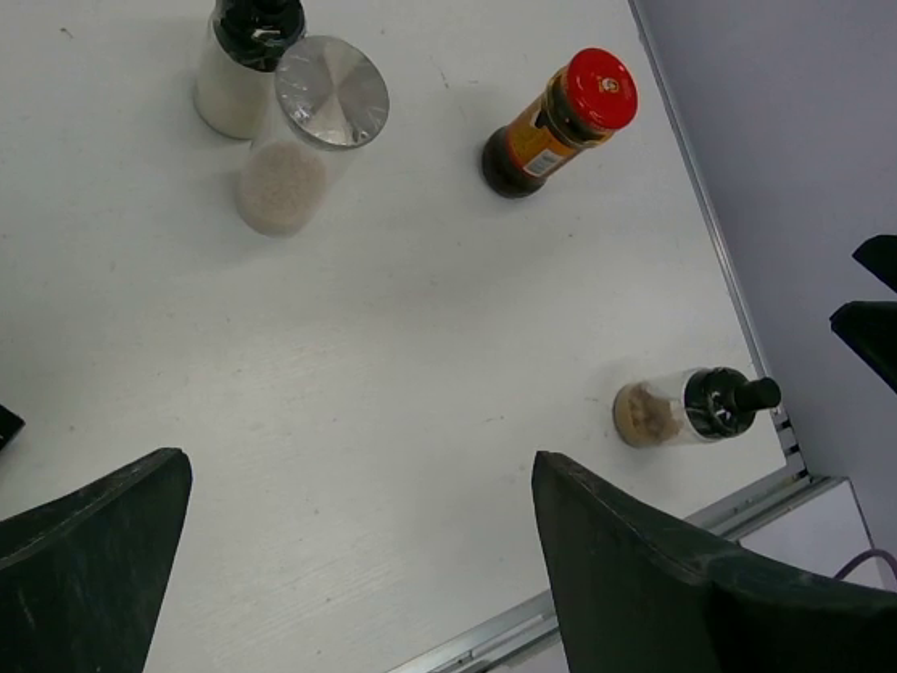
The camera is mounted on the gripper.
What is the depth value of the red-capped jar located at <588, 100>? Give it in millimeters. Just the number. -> 469
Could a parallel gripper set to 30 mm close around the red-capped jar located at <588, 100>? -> No
